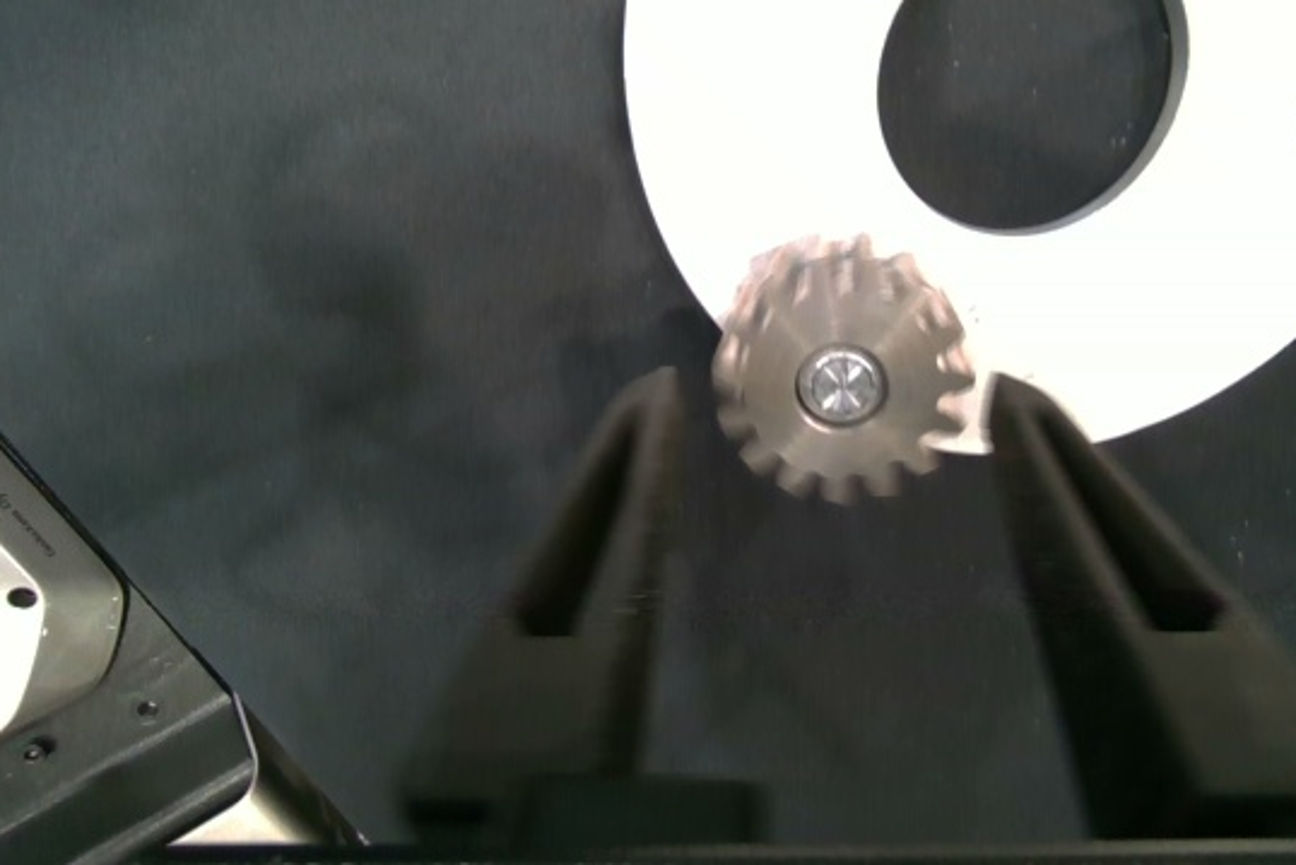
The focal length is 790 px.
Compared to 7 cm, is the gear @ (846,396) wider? No.
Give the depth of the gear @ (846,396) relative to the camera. Roughly 12.1 cm from the viewpoint.
